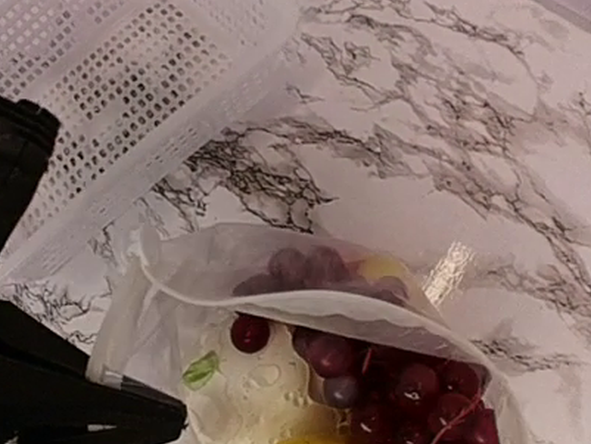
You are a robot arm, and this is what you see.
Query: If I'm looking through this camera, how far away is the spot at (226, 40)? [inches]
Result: 18.0 inches
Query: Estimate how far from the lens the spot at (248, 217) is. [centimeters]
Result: 40.8 centimeters
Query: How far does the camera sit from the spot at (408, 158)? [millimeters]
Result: 401 millimeters
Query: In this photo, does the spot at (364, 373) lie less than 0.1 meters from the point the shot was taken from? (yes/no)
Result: no
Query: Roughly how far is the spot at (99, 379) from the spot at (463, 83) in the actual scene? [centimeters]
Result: 37.4 centimeters
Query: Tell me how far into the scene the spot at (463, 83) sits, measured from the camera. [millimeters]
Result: 413 millimeters
